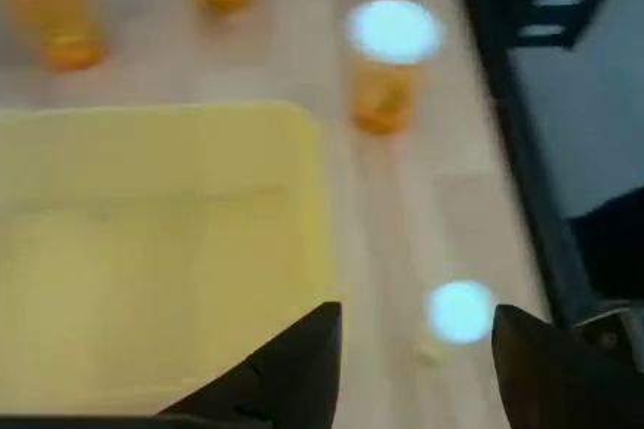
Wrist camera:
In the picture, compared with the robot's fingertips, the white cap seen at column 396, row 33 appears higher.
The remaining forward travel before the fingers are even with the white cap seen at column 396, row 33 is 0.176 m.
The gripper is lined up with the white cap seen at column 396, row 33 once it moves 0.000 m to the left and 0.075 m up.
